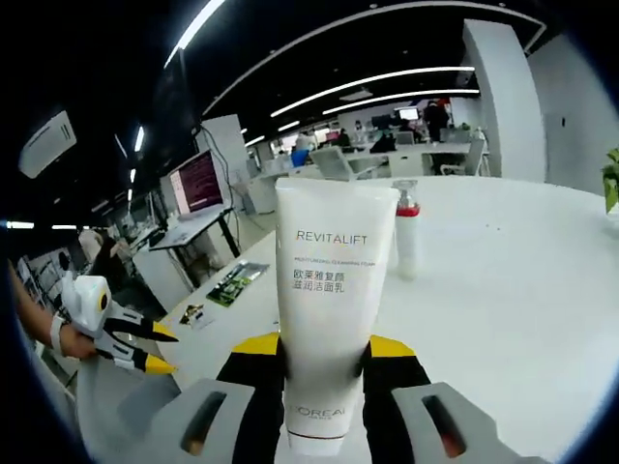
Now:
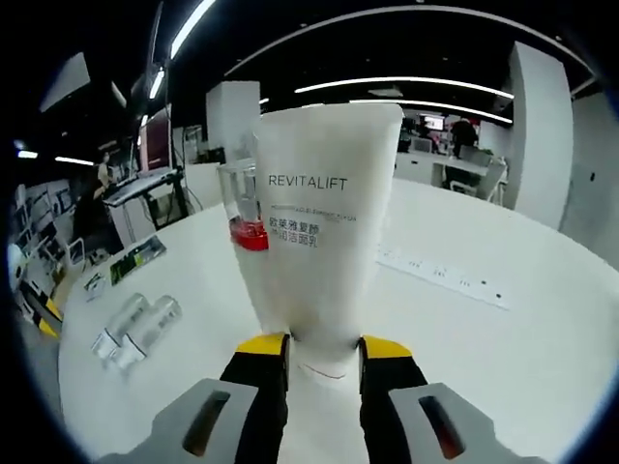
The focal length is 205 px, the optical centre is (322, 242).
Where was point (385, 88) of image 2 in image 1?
[355, 92]
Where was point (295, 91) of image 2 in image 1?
[271, 115]
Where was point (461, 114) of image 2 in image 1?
[431, 97]
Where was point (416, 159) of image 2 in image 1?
[405, 155]
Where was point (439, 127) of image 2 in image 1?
[414, 116]
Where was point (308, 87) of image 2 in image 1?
[282, 109]
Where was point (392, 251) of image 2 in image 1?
[431, 224]
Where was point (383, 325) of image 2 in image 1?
[447, 255]
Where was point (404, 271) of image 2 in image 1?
[443, 231]
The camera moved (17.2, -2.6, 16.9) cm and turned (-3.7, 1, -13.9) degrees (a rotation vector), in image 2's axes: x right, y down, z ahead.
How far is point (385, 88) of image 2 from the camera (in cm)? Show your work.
Match in image 1: (355, 92)
Lens distortion: too large to triangulate
Depth ≈ 392.6 cm
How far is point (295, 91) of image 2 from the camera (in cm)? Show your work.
Match in image 1: (271, 115)
Lens distortion: too large to triangulate
Depth ≈ 444.0 cm
